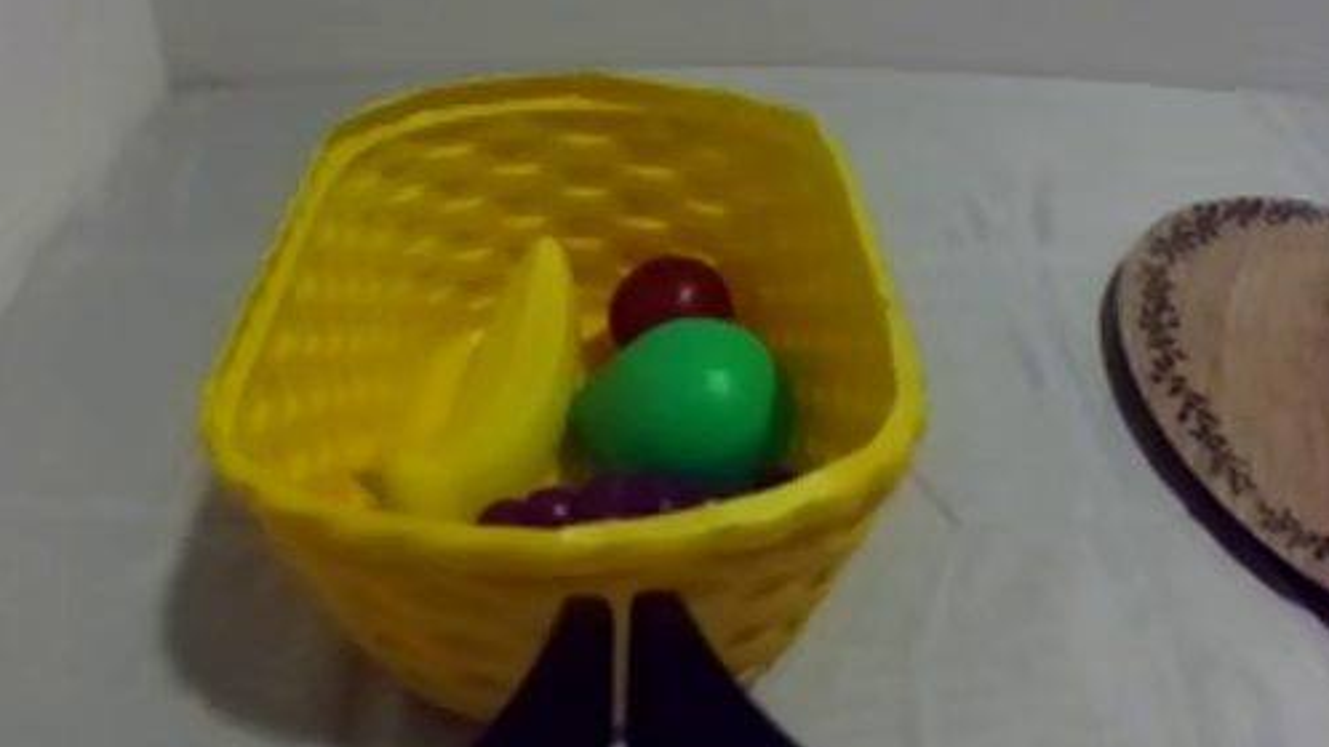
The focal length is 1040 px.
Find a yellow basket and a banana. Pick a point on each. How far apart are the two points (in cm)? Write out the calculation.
Yellow basket: pixel (559, 550), depth ≈ 21.5 cm
Banana: pixel (500, 385), depth ≈ 34.3 cm
Gap in the image plane ≈ 4.0 cm
Depth gap = 34.3 - 21.5 = 12.8 cm
Straight-line distance = sqrt(gap in the image plane^2 + depth gap^2) = sqrt(4.0^2 + 12.8^2) = 13.4 cm
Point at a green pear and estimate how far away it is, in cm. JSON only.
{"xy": [679, 398], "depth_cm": 32.0}
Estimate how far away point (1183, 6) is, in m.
0.585
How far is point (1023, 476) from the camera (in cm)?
35.9
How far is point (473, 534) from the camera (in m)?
0.217
